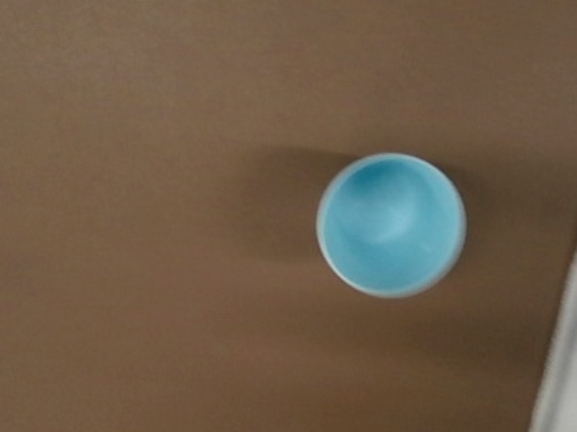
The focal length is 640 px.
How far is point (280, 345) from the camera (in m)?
0.448
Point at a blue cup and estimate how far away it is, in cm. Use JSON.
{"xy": [392, 222], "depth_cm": 40.9}
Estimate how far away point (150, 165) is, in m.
0.414
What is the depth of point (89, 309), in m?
0.444
